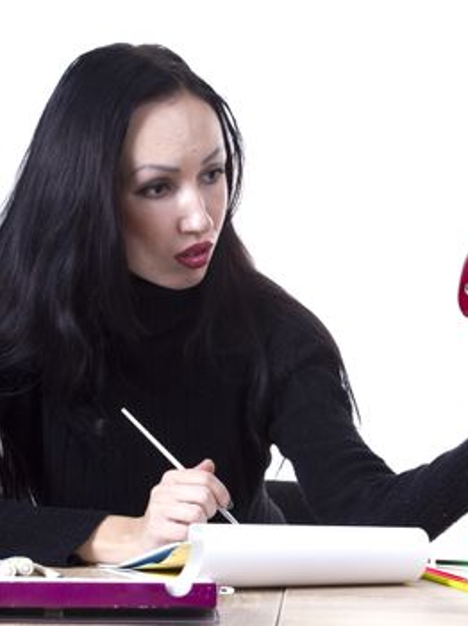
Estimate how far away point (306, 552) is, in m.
1.869
